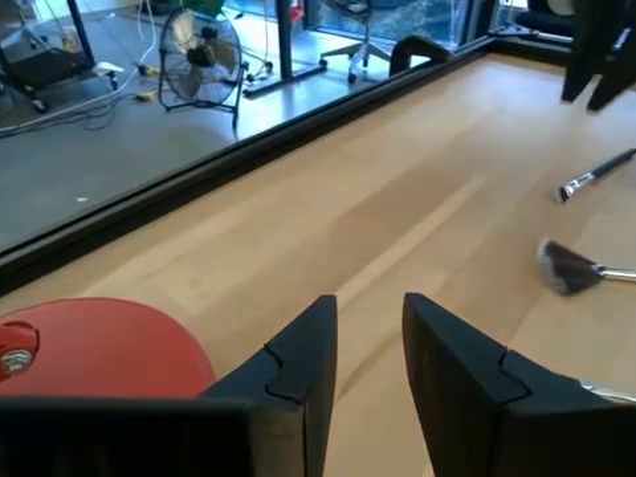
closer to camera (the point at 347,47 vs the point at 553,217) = the point at 553,217
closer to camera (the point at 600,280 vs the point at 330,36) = the point at 600,280
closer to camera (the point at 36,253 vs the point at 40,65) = the point at 36,253
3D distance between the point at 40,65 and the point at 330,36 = 225cm
